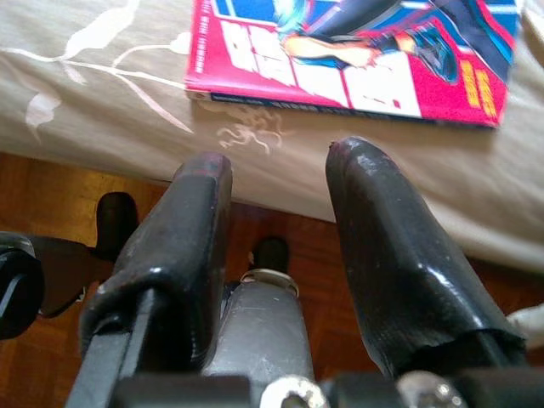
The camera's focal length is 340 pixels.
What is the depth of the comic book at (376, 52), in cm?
22.7
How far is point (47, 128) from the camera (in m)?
0.259
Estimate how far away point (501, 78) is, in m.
0.222
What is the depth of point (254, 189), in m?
0.263
